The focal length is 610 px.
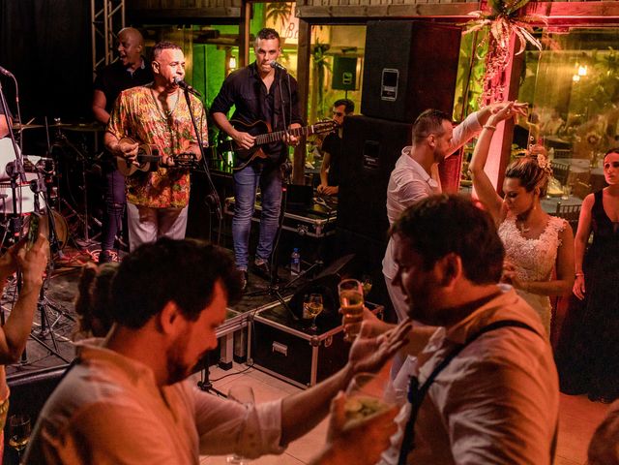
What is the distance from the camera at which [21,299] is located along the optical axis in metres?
2.20

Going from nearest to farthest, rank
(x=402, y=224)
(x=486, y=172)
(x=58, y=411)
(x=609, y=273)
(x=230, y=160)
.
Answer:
(x=58, y=411)
(x=402, y=224)
(x=609, y=273)
(x=486, y=172)
(x=230, y=160)

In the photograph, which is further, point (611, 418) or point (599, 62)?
point (599, 62)

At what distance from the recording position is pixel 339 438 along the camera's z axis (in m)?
1.28

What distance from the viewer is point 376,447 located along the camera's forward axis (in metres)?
1.28

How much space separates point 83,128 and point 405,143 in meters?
3.65

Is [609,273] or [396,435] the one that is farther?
[609,273]

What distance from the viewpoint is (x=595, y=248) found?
4312 millimetres

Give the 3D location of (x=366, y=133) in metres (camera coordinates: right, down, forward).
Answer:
(0.46, -0.81, 4.97)

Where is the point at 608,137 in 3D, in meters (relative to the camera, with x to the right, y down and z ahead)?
(2.30, -0.73, 4.70)

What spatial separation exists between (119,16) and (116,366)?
7.13 metres

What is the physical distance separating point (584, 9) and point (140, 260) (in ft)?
14.0

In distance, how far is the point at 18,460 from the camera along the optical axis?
3137 mm

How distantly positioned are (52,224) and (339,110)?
295 centimetres

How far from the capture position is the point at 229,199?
19.5 feet

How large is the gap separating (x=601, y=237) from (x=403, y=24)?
2.10 m

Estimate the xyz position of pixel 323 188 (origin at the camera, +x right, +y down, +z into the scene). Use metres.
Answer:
(0.14, -0.45, 6.25)

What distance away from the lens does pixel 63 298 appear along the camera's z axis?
4.93 meters

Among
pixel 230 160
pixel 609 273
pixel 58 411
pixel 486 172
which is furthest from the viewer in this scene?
pixel 230 160

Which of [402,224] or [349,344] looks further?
[349,344]

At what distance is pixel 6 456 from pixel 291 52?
4963 mm

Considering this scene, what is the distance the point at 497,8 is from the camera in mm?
4574

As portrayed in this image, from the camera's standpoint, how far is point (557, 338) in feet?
15.1
